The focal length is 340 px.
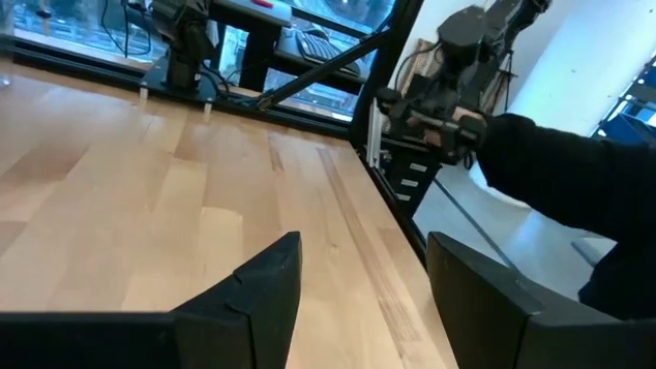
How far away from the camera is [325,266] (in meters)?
0.409

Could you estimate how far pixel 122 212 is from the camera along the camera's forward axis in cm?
36.1

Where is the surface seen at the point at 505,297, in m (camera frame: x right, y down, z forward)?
(0.034, 0.022, 0.064)

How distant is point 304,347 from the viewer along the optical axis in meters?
0.302

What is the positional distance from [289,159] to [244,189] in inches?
5.96

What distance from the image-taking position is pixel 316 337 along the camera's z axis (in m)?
0.316

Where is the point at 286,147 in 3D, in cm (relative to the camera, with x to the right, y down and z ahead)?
(-8.2, -7.2, 65.6)

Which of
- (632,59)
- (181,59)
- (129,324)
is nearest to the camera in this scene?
(129,324)

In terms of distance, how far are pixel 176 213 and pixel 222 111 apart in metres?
0.341

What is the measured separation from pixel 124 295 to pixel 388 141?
58.2 centimetres

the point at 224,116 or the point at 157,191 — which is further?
the point at 224,116

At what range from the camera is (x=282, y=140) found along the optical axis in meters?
0.679

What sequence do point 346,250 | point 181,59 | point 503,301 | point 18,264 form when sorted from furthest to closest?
1. point 181,59
2. point 346,250
3. point 18,264
4. point 503,301

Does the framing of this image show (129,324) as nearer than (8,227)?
Yes

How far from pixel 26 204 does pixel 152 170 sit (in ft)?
0.456

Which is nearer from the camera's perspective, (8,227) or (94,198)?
(8,227)

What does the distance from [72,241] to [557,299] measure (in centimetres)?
37.2

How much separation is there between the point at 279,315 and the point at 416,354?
32.6 centimetres

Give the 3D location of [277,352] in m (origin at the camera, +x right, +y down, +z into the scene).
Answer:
(-0.012, 0.039, 0.078)

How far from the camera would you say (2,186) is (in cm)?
32.8

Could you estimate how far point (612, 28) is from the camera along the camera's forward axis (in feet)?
7.303

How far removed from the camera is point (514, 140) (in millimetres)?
461

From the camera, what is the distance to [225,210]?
16.91 inches
